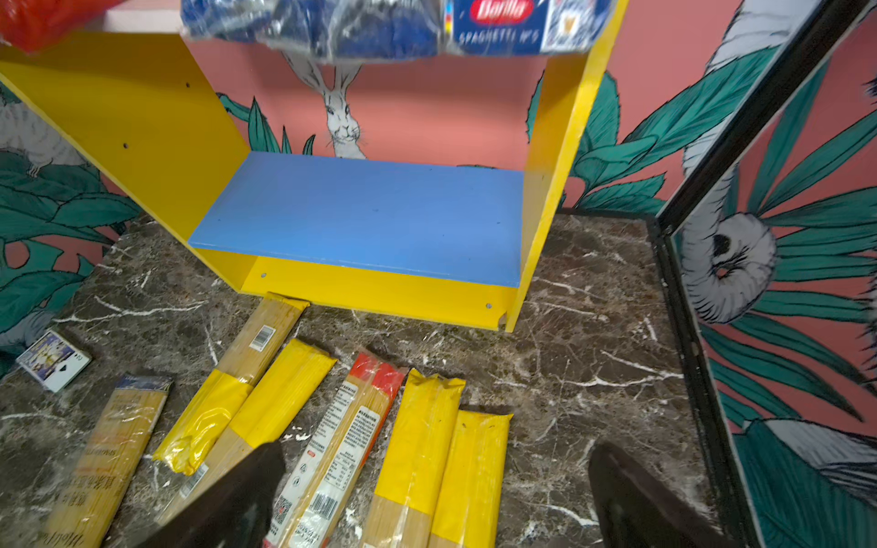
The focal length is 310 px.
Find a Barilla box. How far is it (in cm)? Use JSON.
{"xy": [488, 27], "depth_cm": 13.4}
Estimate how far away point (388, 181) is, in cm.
50.2
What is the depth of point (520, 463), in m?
0.417
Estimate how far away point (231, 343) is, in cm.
52.7
